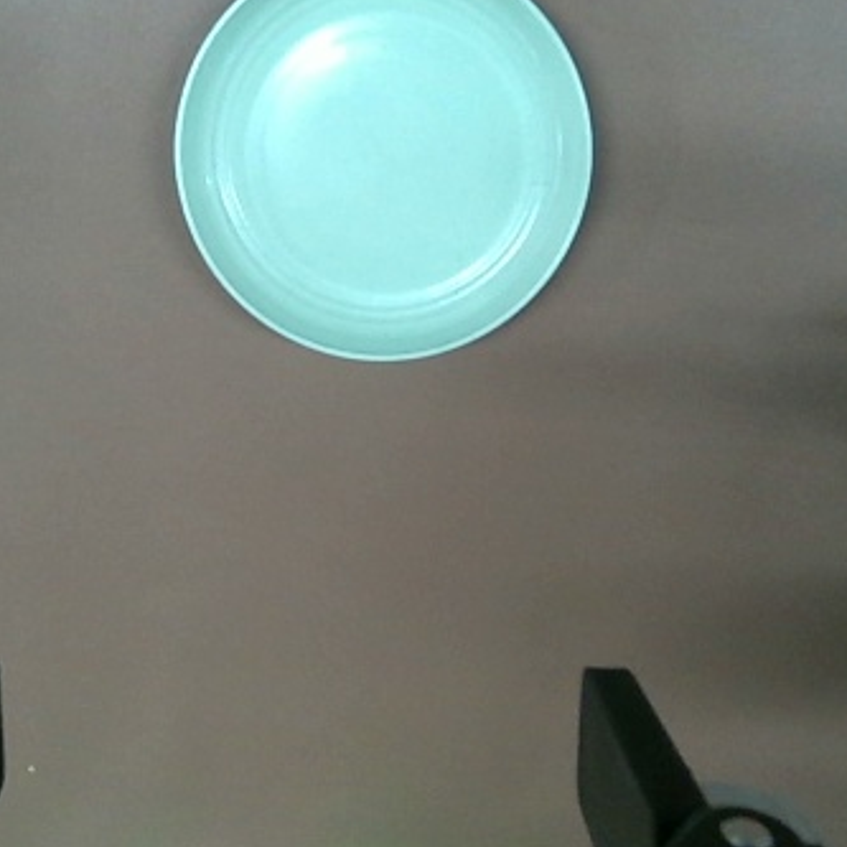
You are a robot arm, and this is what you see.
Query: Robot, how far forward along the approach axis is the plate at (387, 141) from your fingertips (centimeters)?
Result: 34.0 centimeters ahead.
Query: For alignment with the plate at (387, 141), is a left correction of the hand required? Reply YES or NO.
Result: NO
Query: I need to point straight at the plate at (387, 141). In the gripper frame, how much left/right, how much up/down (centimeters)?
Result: Move the gripper 2.7 centimeters to the right and 13.7 centimeters up.
